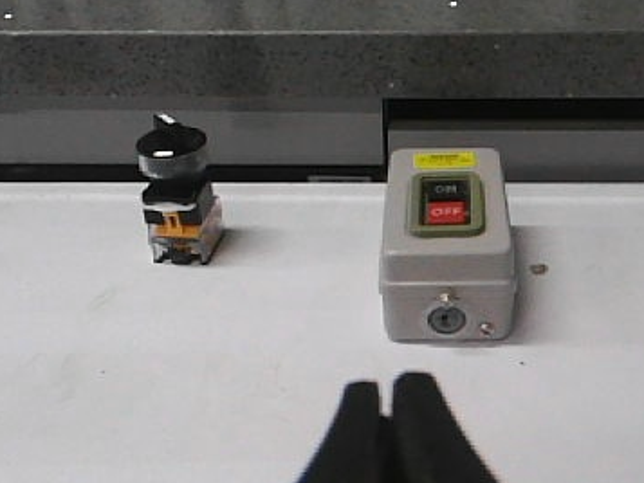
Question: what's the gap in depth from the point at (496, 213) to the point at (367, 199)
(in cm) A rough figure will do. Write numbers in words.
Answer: Twelve centimetres.

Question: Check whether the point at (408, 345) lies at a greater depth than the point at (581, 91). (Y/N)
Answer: N.

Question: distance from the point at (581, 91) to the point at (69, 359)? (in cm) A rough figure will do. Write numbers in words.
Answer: Twenty-nine centimetres.

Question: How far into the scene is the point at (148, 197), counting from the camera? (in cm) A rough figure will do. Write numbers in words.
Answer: Forty-five centimetres.

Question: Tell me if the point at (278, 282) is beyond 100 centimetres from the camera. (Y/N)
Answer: N.

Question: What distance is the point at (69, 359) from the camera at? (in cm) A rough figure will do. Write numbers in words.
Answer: Forty-one centimetres.

